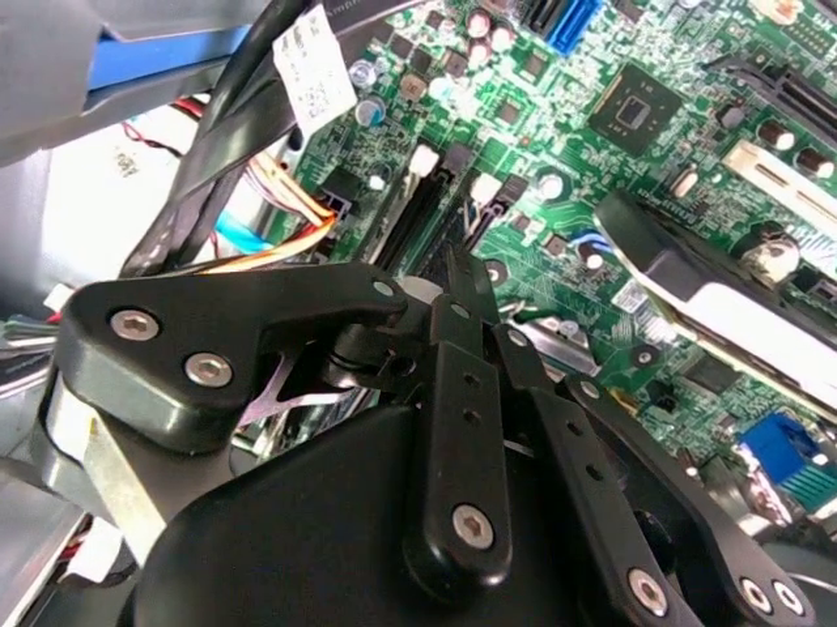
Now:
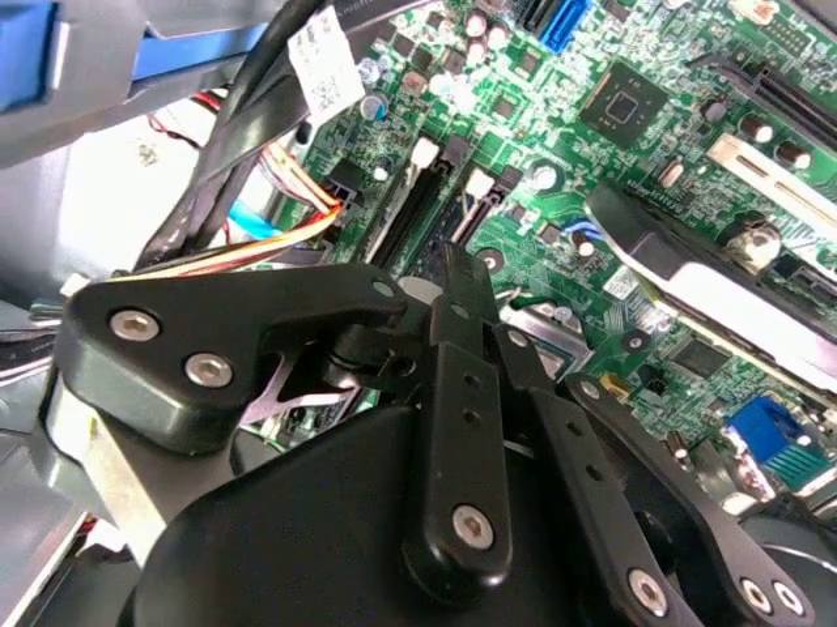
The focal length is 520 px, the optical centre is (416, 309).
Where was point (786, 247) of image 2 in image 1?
[805, 259]
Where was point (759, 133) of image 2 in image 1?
[779, 140]
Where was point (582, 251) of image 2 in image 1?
[590, 263]
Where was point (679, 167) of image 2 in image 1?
[693, 176]
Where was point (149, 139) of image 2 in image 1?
[128, 147]
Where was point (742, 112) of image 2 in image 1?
[760, 118]
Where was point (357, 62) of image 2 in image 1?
[350, 65]
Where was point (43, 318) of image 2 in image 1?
[19, 337]
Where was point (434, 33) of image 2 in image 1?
[434, 33]
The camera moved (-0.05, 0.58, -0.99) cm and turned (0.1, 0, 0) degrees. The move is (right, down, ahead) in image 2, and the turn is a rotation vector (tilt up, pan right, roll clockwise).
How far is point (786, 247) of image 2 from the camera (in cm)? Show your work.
In image 1: (805, 259)
Lens distortion: small
Without the rotation = (805, 259) rotated by (-0.1, 0, 0) degrees = (805, 260)
Disparity in x = 805 - 786 = 19 px
Pixels from centre = 805 - 416 = 389 px
Depth = (focal length * move right - pixels from centre * move ahead) / disparity = (520 * (-0.05) - 389 * (-0.99)) / 19 = (-26 - (-385.11)) / 19 = 359.11 / 19 = 18.9 cm
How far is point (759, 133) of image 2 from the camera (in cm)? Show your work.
In image 1: (779, 140)
Lens distortion: small
Without the rotation = (779, 140) rotated by (-0.1, 0, 0) degrees = (779, 141)
Disparity in x = 779 - 759 = 20 px
Pixels from centre = 779 - 416 = 363 px
Depth = (focal length * move right - pixels from centre * move ahead) / disparity = (520 * (-0.05) - 363 * (-0.99)) / 20 = (-26 - (-359.37)) / 20 = 333.37 / 20 = 16.7 cm
